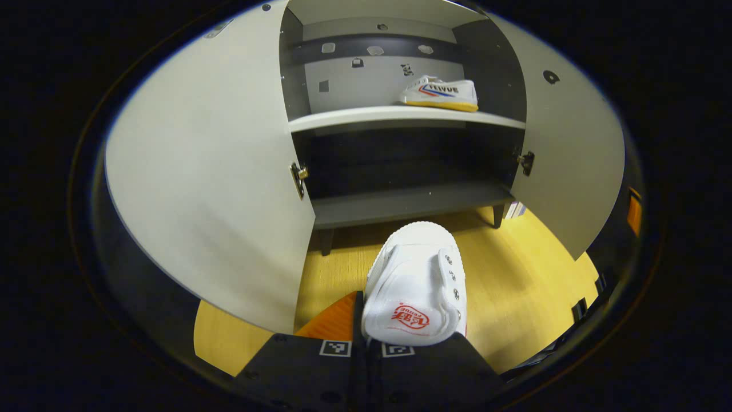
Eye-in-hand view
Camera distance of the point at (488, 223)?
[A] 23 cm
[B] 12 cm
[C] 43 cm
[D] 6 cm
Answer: [C]
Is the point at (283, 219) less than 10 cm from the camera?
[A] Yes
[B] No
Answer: [B]
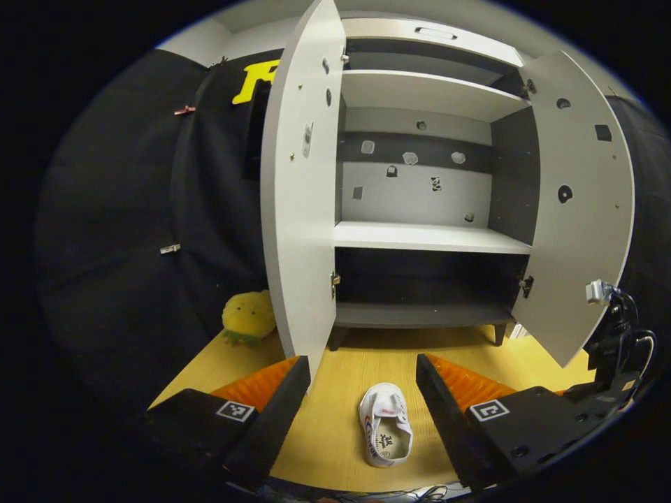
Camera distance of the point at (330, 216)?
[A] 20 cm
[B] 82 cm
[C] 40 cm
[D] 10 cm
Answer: [C]
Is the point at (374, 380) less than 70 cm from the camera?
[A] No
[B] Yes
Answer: [B]
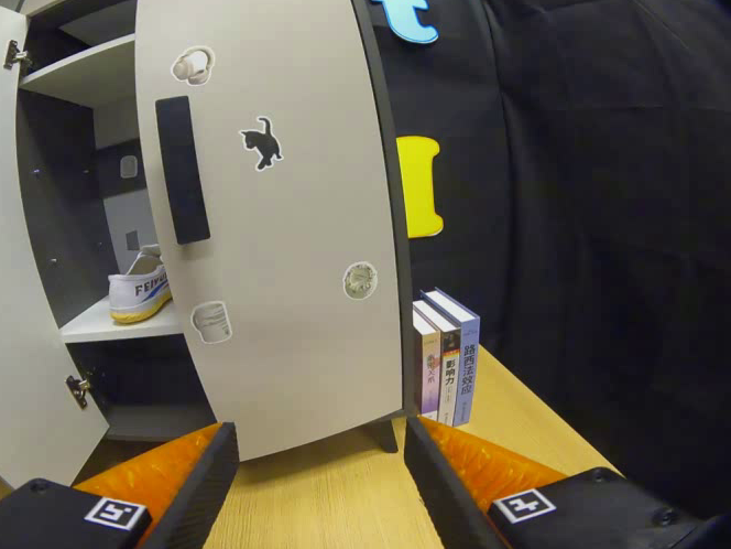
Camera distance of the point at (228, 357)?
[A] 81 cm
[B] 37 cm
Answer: [B]
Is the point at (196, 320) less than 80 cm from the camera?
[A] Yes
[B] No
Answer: [A]
